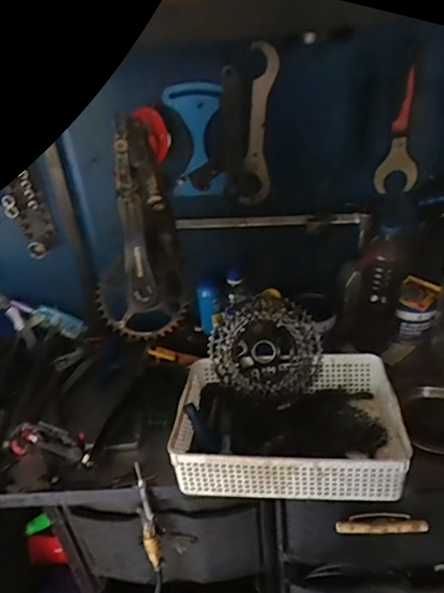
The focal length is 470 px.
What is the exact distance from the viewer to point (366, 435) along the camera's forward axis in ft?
2.463

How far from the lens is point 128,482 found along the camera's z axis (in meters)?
0.722

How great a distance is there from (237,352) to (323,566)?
15.97 inches

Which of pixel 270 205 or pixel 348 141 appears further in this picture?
pixel 270 205

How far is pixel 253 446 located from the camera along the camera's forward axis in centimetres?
75.6

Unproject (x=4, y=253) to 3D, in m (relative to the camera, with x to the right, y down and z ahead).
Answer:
(-0.444, -0.089, 0.969)

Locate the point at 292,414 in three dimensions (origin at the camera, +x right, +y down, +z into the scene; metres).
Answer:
(0.122, 0.202, 0.817)

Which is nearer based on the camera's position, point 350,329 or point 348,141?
point 348,141

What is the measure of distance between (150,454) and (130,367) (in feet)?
0.631

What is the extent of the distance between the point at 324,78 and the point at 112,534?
2.750ft

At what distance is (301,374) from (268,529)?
0.265 metres

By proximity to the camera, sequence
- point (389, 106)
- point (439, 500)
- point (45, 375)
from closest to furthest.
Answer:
point (439, 500) < point (389, 106) < point (45, 375)

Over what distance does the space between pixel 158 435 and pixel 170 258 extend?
0.312 metres

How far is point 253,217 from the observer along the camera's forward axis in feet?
2.999

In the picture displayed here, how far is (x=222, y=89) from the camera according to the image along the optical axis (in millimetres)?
800

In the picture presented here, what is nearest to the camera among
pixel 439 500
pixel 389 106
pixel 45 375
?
pixel 439 500

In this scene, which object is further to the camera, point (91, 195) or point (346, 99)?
point (91, 195)

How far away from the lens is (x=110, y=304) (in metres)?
0.711

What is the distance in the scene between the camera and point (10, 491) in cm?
74.6

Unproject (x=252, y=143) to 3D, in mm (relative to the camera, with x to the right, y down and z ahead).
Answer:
(54, -277, 861)

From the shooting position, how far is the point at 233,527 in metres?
0.771

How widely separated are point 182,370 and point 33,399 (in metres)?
0.290

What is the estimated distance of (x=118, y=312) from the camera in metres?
0.712
